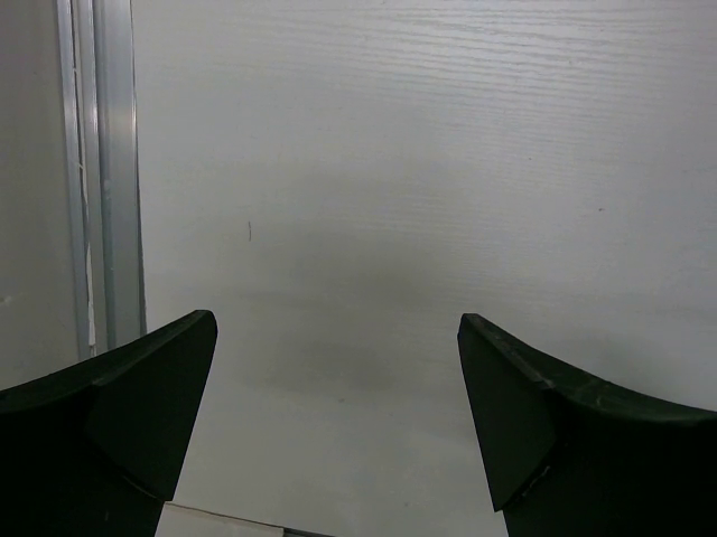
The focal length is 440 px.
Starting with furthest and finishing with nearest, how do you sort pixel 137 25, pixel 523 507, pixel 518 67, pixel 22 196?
pixel 22 196
pixel 137 25
pixel 518 67
pixel 523 507

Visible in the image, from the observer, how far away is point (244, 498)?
370mm

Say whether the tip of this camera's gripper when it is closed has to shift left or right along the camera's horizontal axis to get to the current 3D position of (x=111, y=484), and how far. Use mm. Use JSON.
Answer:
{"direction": "left", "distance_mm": 44}

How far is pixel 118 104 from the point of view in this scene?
289mm

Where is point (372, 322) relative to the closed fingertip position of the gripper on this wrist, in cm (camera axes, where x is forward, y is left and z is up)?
(15.8, -2.1, -1.8)

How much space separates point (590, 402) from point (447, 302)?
8.86 inches

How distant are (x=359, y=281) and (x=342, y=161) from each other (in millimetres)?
80

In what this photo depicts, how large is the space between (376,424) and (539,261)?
166 mm

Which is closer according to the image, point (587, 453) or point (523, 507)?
point (587, 453)

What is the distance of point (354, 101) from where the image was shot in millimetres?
267

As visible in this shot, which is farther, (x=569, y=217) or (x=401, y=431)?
(x=401, y=431)

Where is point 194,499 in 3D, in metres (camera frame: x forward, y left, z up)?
(0.378, 0.135, -0.197)

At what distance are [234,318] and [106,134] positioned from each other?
0.154 metres

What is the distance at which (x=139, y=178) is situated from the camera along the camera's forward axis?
301mm

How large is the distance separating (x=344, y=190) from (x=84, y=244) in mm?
208

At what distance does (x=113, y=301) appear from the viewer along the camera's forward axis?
344 mm

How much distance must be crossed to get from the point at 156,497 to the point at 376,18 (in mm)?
256

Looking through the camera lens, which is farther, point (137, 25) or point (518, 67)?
point (137, 25)

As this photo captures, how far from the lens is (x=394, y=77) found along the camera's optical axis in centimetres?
26.0

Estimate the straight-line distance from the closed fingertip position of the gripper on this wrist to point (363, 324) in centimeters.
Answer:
16.1

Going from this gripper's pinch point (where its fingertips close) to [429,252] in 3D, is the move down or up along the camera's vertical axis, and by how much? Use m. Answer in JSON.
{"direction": "up", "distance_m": 0.030}

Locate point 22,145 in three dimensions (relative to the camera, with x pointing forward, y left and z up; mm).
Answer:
(302, 227, 88)

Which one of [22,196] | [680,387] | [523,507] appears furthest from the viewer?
[22,196]

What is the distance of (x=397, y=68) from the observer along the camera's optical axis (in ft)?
0.847

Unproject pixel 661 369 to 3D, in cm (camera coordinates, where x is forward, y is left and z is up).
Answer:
(29.0, -20.8, -6.5)

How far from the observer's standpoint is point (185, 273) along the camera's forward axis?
1.038 ft

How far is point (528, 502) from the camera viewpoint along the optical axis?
0.089 m
